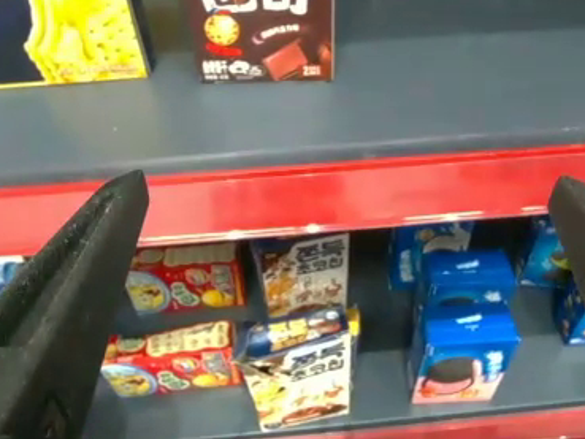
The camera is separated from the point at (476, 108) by 31.7 centimetres.
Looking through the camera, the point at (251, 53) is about 32.5 centimetres away.
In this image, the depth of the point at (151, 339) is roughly 56.7 centimetres.
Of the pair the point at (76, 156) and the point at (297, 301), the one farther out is the point at (297, 301).
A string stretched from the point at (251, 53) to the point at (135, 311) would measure 43.7 centimetres.
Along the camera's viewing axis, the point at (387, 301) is 67.2 centimetres out.
